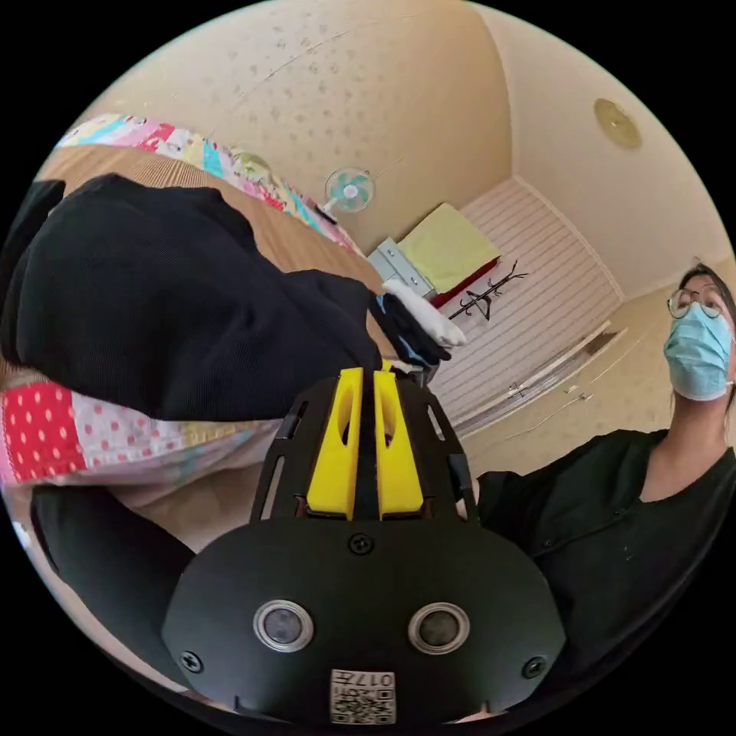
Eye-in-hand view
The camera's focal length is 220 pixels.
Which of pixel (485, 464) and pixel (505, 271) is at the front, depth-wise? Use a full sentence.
Looking at pixel (485, 464) and pixel (505, 271), the camera sits closer to pixel (485, 464).
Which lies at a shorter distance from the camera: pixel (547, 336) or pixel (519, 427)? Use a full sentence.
Between pixel (519, 427) and pixel (547, 336), the nearer to the camera turns out to be pixel (519, 427).
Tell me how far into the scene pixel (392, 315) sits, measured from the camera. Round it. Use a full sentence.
From the lens, pixel (392, 315) is about 103 centimeters away.
